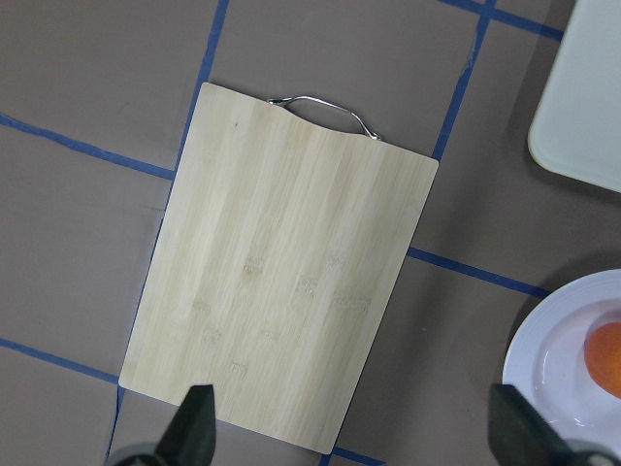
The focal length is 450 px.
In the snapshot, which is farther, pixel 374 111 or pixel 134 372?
pixel 134 372

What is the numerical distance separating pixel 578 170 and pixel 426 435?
1.040ft

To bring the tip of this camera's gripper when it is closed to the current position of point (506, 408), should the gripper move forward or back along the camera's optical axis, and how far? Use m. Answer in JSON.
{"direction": "back", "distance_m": 0.028}

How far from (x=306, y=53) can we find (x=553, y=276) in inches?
13.17

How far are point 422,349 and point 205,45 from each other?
1.247 ft

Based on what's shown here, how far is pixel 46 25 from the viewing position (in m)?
0.443

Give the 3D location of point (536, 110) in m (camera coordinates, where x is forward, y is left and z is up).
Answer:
(0.435, -0.216, 0.121)

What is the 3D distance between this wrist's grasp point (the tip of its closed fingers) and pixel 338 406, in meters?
0.347

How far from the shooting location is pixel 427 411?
0.487 meters

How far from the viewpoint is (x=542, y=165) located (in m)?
0.434

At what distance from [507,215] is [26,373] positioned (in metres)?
0.547

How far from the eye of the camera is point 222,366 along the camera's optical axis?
0.479 m

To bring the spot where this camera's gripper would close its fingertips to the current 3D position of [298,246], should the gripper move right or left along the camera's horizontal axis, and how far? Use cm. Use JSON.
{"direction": "left", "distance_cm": 2.7}

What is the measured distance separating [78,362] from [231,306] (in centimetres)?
18.9

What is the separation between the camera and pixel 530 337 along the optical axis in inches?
17.23

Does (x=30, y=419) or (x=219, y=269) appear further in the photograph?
(x=30, y=419)

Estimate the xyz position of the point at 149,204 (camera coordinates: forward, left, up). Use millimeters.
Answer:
(466, 169, 32)

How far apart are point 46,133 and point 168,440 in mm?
447

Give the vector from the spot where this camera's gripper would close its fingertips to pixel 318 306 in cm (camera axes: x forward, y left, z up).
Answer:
(30.6, 0.7, -1.7)

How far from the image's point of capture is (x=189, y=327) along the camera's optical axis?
1.558 feet

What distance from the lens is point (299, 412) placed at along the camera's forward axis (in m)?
0.485

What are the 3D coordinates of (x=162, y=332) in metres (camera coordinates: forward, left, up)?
(0.477, 0.159, -0.103)

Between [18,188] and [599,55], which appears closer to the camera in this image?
[599,55]

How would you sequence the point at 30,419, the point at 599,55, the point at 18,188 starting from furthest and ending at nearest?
1. the point at 30,419
2. the point at 18,188
3. the point at 599,55

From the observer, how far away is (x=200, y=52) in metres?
0.441

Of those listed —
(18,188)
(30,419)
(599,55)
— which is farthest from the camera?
(30,419)

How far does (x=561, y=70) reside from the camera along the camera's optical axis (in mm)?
425
